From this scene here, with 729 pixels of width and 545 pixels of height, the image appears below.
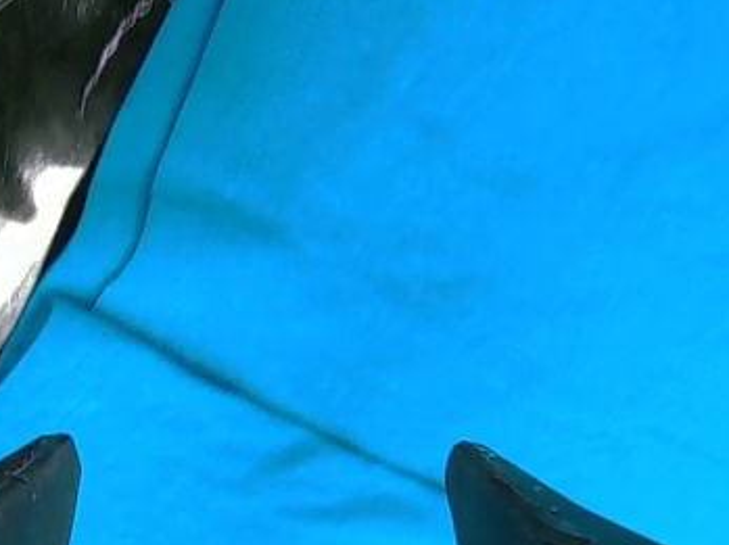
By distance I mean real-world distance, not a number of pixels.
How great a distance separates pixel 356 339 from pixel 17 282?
9.2 cm

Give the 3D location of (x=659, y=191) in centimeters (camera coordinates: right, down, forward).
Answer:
(8.3, -2.2, 24.5)

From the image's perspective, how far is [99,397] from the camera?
0.666 feet

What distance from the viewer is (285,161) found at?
194mm

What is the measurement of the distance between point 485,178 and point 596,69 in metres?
0.037

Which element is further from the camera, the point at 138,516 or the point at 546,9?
the point at 138,516

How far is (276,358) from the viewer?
0.220m

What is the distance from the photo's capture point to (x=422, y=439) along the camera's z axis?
258 millimetres

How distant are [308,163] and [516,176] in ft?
0.194

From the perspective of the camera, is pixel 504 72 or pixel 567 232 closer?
pixel 504 72

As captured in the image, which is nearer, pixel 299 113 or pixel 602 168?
pixel 299 113

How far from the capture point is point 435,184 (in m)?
0.214

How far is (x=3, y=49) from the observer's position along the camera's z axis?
15.8cm

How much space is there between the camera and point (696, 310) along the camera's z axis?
277 millimetres

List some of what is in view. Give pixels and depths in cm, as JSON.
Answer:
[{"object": "teal cloth", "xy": [477, 222], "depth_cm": 22.5}]

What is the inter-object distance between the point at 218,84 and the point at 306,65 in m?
0.020

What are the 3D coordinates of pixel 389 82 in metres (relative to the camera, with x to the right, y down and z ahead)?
(0.005, -0.044, 0.195)

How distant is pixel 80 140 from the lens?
0.173 metres
